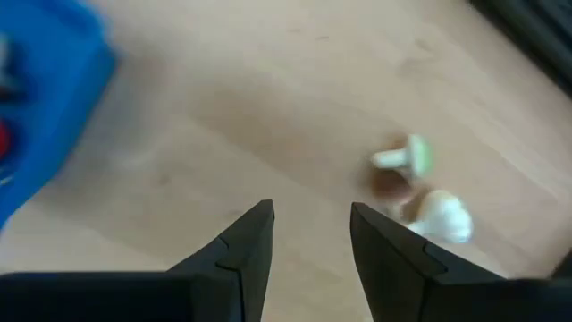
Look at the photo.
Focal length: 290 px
Question: How much more remote from the camera is pixel <489, 211> than pixel <378, 215>?
(a) 1.9 cm
(b) 12.9 cm
(c) 3.6 cm
(d) 6.8 cm
Answer: b

Question: How far away does pixel <150, 89> sit from the point where this was shot?
(a) 61.5 cm
(b) 16.7 cm
(c) 8.7 cm
(d) 32.0 cm
Answer: b

Question: I want to know how far pixel <364, 197> is from pixel <378, 215>.
(a) 40.2 cm
(b) 11.4 cm
(c) 21.4 cm
Answer: b

